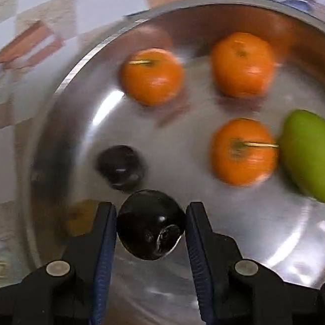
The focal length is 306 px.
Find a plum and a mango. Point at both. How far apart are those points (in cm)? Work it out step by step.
Plum: at (122, 167), depth ≈ 17.7 cm
Mango: at (319, 155), depth ≈ 13.6 cm
Gap in the image plane ≈ 10.2 cm
Depth gap = 17.7 − 13.6 = 4.1 cm
Straight-line distance = √(gap in the image plane² + depth gap²) = √(10.2² + 4.1²) = 11.0 cm
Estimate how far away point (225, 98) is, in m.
0.193
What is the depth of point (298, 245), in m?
0.154
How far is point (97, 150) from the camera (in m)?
0.202
